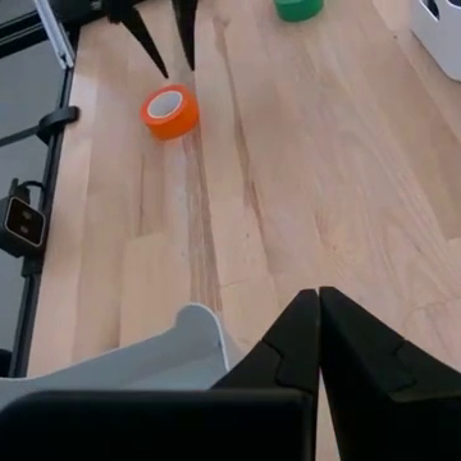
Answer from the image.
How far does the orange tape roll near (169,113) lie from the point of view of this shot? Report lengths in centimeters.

Depth: 46 centimeters.

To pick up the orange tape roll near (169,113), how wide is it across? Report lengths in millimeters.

roughly 59 millimeters

